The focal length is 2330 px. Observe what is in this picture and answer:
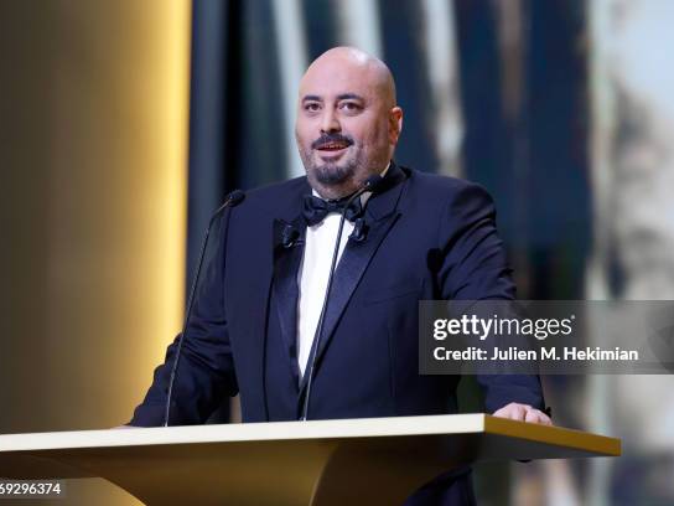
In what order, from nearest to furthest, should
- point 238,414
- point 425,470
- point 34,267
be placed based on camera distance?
point 425,470 → point 34,267 → point 238,414

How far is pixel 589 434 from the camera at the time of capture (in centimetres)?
319

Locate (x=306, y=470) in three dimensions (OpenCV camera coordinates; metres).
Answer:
(-0.04, 0.30, 3.23)

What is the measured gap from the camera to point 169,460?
3.35 m

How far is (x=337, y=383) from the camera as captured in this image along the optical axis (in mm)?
4453

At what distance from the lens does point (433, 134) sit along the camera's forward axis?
7.32m

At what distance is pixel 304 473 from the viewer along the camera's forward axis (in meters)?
3.24

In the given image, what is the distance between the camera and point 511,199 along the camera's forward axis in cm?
710

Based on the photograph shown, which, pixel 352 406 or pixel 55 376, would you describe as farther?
pixel 55 376

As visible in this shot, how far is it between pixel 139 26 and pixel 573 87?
5.14ft

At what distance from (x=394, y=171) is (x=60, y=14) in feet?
6.56

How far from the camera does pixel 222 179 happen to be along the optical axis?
7.72m

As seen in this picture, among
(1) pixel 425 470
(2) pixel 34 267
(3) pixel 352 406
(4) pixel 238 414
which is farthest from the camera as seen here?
(4) pixel 238 414

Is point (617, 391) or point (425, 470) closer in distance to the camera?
point (425, 470)

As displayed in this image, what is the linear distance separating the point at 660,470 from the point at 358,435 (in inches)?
150

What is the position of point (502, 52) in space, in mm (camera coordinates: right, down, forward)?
(515, -623, 7247)

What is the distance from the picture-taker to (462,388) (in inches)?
278

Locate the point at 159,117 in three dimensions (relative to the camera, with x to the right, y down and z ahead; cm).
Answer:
(-60, -46, 791)

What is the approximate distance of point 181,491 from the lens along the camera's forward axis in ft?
11.6

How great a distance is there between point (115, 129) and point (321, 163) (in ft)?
7.64

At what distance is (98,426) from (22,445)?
11.9ft

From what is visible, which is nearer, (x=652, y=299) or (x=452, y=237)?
(x=452, y=237)

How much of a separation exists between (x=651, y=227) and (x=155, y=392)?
2595 millimetres
